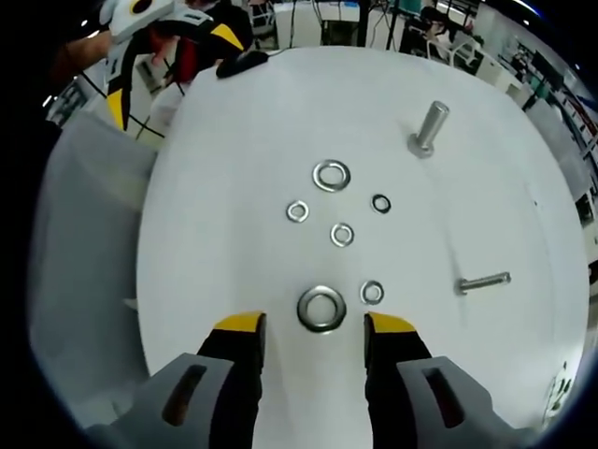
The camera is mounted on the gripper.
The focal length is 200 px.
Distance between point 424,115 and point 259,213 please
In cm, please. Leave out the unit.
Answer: 26.1
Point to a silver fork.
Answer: not visible
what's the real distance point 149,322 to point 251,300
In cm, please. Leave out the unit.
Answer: 11.7
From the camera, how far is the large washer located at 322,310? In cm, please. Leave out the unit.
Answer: 13.5
